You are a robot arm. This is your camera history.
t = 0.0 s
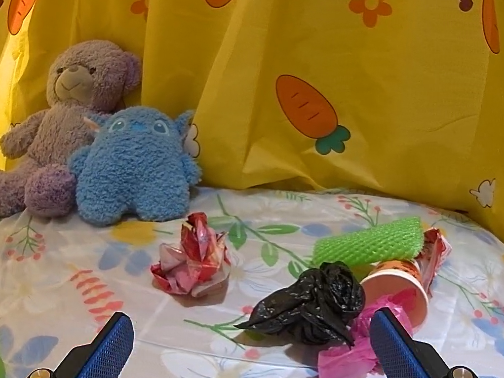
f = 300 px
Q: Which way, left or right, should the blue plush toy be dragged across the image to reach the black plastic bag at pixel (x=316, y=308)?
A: right
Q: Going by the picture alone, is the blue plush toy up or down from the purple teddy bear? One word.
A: down
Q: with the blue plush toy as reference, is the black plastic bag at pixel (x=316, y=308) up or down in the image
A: down
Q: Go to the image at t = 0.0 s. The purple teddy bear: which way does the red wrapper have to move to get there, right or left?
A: left
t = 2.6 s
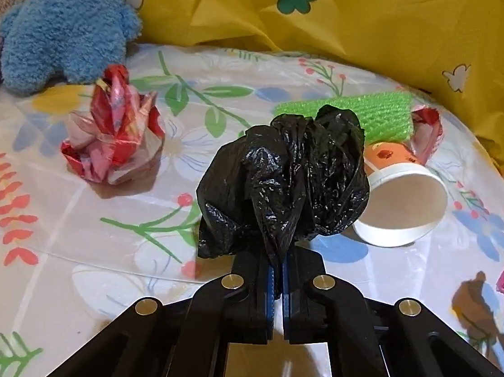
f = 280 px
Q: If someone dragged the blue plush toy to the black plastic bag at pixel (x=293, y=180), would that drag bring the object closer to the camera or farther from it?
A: closer
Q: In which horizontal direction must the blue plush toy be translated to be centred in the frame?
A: right
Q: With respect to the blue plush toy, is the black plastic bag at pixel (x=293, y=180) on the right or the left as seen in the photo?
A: right
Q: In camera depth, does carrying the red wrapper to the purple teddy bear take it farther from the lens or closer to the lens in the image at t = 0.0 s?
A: farther
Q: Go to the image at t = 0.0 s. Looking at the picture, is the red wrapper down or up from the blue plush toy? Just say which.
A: down
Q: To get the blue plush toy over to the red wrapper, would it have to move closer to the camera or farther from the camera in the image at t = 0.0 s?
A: closer
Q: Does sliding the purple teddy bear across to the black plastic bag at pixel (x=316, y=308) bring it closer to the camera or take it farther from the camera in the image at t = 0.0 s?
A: closer
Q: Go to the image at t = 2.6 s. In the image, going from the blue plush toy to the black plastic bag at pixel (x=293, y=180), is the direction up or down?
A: down
